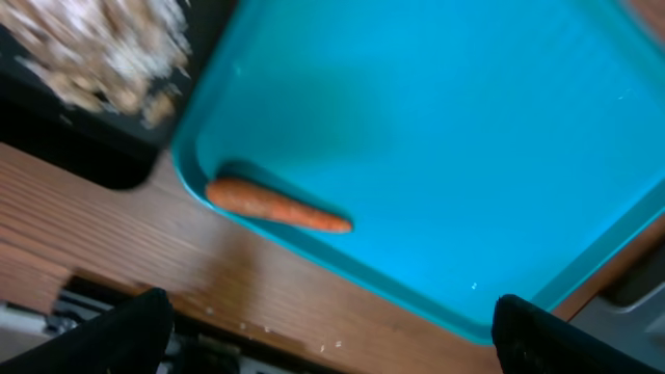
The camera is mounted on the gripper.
I need to know: is point (x=294, y=24) over 500 mm from the camera? Answer yes or no. -> no
I need to know: is point (x=206, y=74) over 100 mm from the camera? Answer yes or no. -> yes
I need to know: is point (x=240, y=170) over 700 mm from the camera? Answer yes or no. -> no
